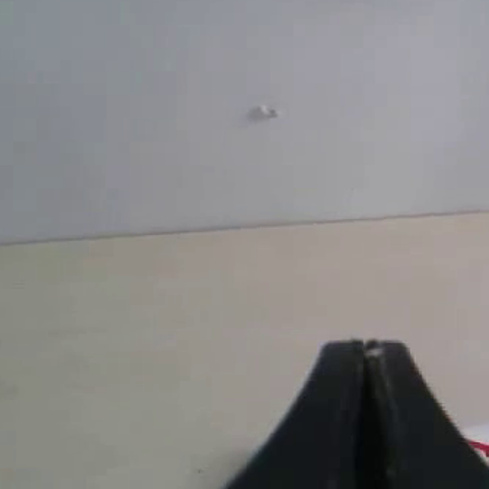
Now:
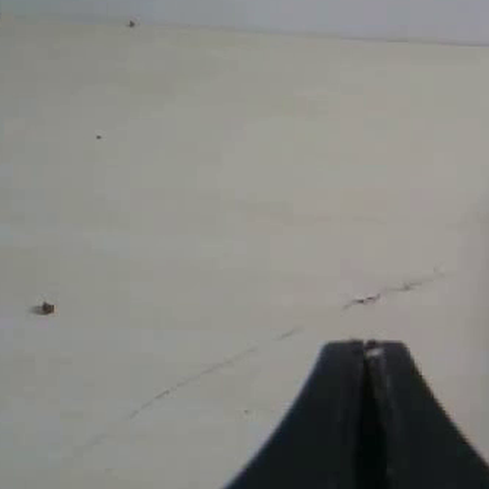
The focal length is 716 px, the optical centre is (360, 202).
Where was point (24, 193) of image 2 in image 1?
out of view
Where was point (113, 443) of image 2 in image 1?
out of view
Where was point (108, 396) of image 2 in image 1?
out of view
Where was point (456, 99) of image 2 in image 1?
[152, 338]
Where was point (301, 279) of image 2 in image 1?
out of view
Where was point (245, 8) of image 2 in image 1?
out of view
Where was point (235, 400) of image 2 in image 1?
out of view
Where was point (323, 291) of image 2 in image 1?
out of view
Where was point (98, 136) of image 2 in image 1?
out of view
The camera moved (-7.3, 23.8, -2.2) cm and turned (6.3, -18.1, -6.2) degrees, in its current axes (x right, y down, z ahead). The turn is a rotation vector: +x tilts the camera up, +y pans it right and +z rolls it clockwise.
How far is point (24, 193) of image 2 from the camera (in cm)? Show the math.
Same point in image 1: out of view, so can't triangulate
Depth ≈ 44.3 cm
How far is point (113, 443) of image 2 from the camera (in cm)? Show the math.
Same point in image 1: out of view, so can't triangulate
Depth ≈ 30.7 cm
